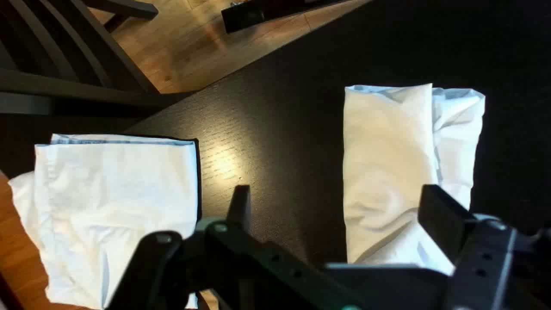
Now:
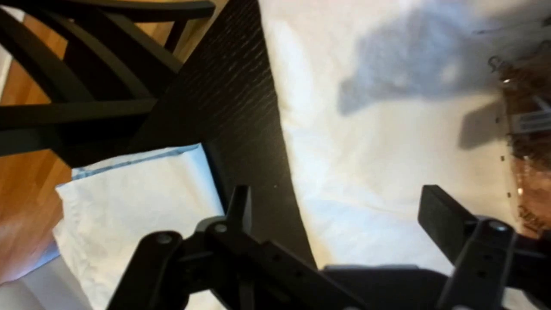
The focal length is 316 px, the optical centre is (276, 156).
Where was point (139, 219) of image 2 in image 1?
[126, 184]
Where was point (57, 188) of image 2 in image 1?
[38, 147]
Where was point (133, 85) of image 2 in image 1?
[102, 73]
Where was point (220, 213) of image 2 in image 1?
[195, 190]
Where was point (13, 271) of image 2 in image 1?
out of view
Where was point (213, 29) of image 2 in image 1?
[229, 79]
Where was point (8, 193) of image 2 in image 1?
out of view
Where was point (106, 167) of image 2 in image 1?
[98, 140]
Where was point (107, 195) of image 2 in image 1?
[98, 162]
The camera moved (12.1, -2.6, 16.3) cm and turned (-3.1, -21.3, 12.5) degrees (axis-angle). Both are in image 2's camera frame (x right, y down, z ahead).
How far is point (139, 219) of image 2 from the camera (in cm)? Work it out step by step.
In image 1: (126, 184)
Lens distortion: small
Without the rotation = (126, 184) rotated by (3.1, 21.3, -12.5) degrees = (260, 182)
Shift in x = 260 − 139 = 121 px
Pixels from centre = 260 − 276 = -16 px
Depth = (focal length × move right − pixels from centre × move ahead) / shift = (316 × 12.1 − (-16) × 16.3) / 121 = (3823.6 − (-260.8)) / 121 = 4084.4 / 121 = 33.8 cm
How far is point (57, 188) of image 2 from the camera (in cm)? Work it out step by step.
In image 1: (38, 147)
Lens distortion: small
Without the rotation = (38, 147) rotated by (3.1, 21.3, -12.5) degrees = (188, 164)
Shift in x = 188 − 57 = 131 px
Pixels from centre = 188 − 276 = -88 px
Depth = (focal length × move right − pixels from centre × move ahead) / shift = (316 × 12.1 − (-88) × 16.3) / 131 = (3823.6 − (-1434.4)) / 131 = 5258 / 131 = 40.1 cm
